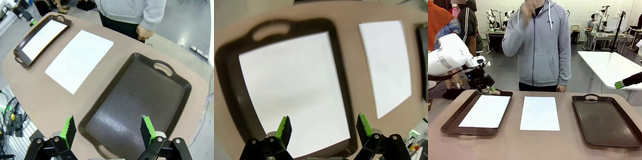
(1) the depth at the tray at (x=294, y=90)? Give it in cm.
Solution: 26.9 centimetres
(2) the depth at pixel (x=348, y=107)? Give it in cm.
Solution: 30.3 centimetres
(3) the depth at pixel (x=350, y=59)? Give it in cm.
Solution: 30.6 centimetres
